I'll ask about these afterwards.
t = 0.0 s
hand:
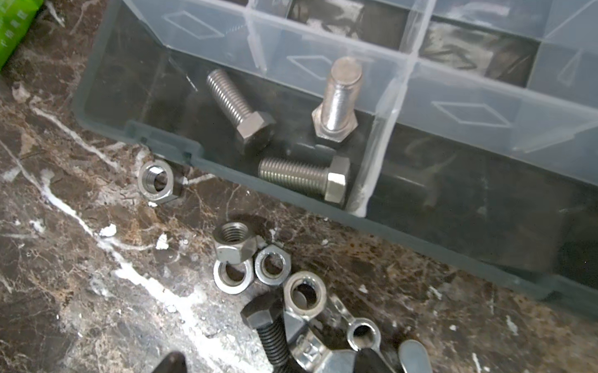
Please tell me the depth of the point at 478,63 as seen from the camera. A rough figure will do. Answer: 179 millimetres
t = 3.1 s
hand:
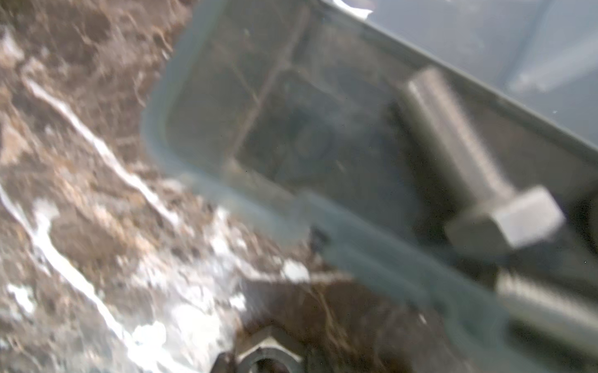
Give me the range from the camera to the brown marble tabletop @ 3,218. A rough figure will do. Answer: 98 millimetres
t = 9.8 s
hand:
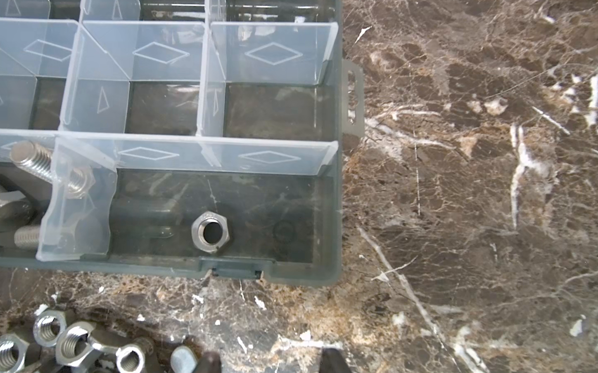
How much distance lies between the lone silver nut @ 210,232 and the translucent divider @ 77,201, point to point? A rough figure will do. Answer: 78 millimetres
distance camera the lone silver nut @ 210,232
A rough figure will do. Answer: 183 millimetres
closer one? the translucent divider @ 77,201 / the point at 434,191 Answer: the translucent divider @ 77,201
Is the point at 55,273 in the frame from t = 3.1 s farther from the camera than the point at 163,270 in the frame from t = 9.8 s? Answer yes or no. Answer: no
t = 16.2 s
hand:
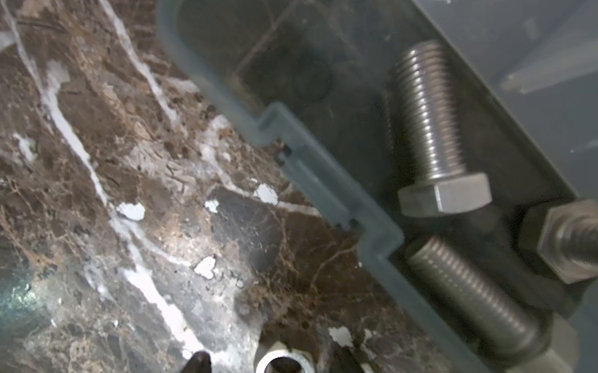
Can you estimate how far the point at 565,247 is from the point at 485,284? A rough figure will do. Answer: 26 millimetres
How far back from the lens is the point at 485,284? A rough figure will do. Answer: 94 millimetres
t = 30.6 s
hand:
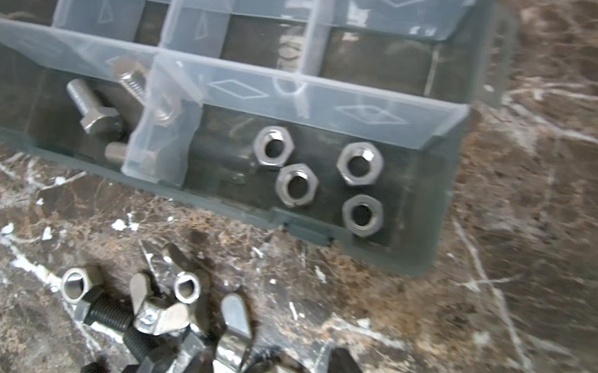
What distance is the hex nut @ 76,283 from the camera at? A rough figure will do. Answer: 179 millimetres
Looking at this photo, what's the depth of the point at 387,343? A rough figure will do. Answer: 162 millimetres
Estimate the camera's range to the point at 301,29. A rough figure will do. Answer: 198 millimetres
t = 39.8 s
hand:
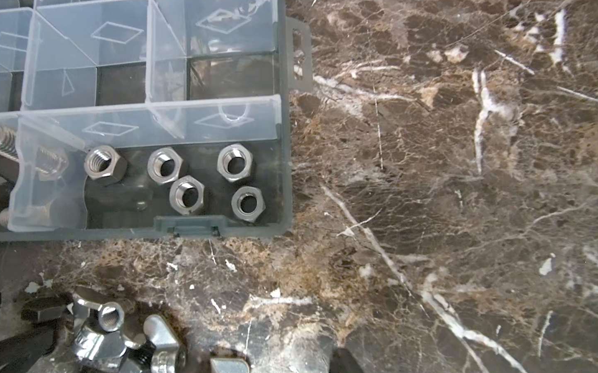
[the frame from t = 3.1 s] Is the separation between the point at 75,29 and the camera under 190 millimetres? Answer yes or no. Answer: yes
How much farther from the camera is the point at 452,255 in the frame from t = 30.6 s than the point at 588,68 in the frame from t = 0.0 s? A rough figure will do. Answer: 33 millimetres
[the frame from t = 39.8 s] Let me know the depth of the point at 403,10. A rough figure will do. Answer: 227 millimetres
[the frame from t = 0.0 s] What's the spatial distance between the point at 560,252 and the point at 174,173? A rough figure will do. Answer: 222 millimetres
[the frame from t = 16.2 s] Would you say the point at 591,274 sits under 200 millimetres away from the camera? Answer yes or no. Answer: yes
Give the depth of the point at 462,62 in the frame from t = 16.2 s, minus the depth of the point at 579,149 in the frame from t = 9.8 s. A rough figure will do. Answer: -116 millimetres
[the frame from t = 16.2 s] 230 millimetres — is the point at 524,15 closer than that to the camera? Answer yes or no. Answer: yes
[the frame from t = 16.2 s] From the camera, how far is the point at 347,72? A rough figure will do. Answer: 106 millimetres
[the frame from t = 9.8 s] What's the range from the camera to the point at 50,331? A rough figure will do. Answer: 162 millimetres
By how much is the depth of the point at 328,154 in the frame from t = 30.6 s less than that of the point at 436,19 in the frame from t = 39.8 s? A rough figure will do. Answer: 43 millimetres
